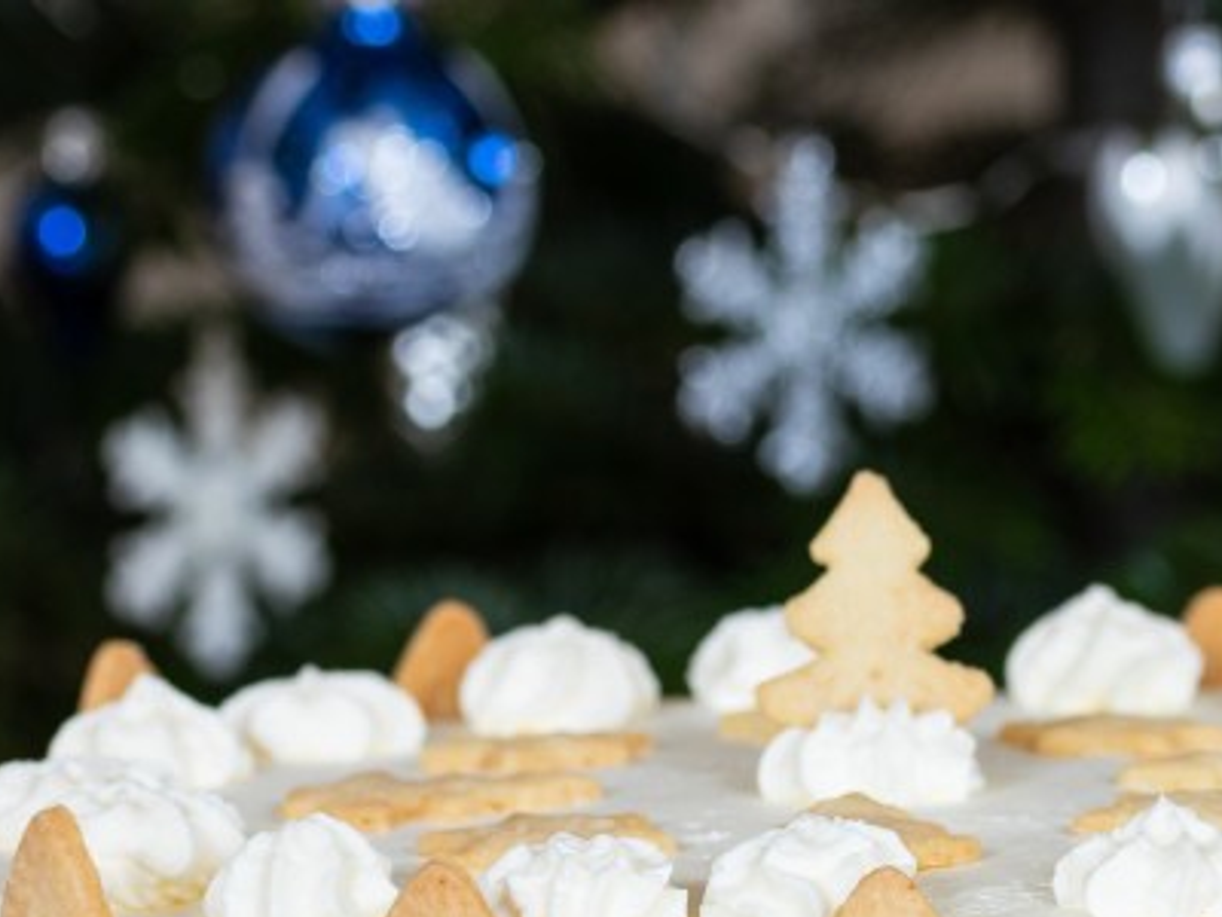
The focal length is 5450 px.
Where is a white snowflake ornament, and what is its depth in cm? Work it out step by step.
Location: (801, 325)
Endpoints: (786, 484), (820, 139)
Size in the image = √((820 - 786)² + (484 - 139)²) = 347 px
Actual size ≈ 7.1 cm
Depth = focal length · actual size / size in the image = 5450 · 7.1 / 347 = 111.5 cm
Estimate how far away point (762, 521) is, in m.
1.199
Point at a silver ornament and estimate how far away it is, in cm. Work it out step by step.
Location: (1186, 203)
Endpoints: (1171, 371), (1205, 25)
Size in the image = √((1205 - 1171)² + (371 - 25)²) = 348 px
Actual size ≈ 6.8 cm
Depth = focal length · actual size / size in the image = 5450 · 6.8 / 348 = 106.5 cm
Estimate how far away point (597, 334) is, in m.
1.161
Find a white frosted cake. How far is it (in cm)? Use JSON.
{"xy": [753, 915], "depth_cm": 79.3}
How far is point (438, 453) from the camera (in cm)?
118.8
